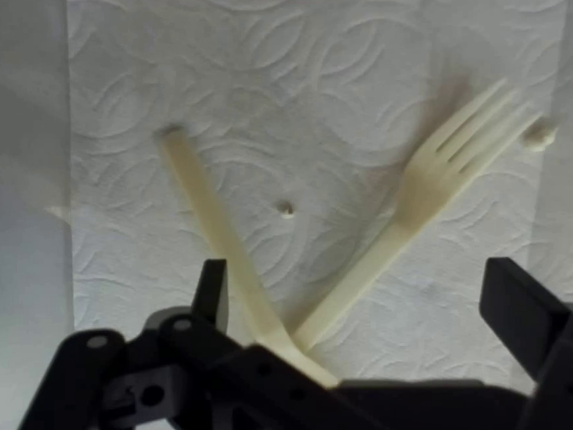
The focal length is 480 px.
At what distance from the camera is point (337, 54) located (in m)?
0.18

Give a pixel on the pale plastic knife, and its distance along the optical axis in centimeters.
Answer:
(208,206), 18.3 centimeters

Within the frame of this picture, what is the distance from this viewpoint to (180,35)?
171 mm

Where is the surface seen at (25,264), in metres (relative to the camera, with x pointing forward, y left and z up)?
(0.181, 0.100, -0.019)

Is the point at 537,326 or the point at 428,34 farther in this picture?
the point at 428,34

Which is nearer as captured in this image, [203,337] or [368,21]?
[203,337]

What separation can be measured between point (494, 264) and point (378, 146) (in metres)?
0.06

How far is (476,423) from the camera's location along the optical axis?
0.09 meters

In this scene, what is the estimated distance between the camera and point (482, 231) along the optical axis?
0.642 feet

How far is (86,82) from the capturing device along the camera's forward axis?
0.562ft

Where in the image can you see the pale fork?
(424, 187)

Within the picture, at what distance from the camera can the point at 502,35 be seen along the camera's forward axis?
18.2 cm

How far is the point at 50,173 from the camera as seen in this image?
0.18 meters

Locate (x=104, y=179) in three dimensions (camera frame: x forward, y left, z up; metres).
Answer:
(0.178, 0.069, 0.013)

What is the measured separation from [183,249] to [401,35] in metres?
0.11

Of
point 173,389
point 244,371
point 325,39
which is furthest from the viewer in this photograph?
point 325,39

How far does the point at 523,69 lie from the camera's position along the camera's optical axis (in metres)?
0.18

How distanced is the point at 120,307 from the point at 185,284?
27 mm

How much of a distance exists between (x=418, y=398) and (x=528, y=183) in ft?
0.43
